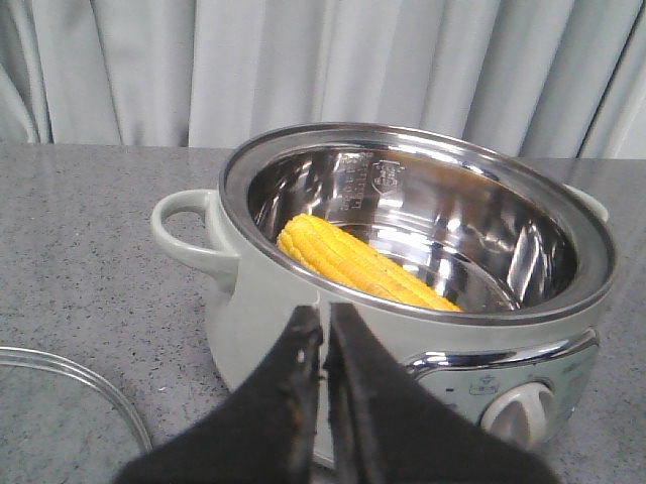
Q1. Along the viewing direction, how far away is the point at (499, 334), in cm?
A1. 22.5 cm.

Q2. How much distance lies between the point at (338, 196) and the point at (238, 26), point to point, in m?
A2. 0.292 m.

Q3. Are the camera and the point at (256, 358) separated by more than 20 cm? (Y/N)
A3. Y.

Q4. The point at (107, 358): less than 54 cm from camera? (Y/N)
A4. Y.

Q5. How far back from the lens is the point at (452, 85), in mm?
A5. 701 mm.

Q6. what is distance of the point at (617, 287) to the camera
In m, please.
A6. 0.508 m.

